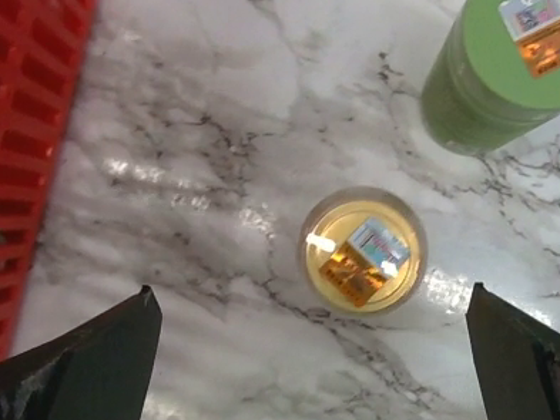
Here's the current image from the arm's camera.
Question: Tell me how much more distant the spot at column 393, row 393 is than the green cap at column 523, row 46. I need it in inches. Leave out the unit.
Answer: 4.1

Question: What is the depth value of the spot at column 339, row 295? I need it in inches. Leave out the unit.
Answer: 7.0

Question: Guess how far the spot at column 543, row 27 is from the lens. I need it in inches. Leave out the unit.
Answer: 6.3

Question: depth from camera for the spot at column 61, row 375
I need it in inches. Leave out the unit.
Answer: 3.9

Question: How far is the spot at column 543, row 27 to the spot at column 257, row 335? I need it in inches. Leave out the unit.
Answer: 7.4

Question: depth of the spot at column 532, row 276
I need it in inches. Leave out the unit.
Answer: 10.2

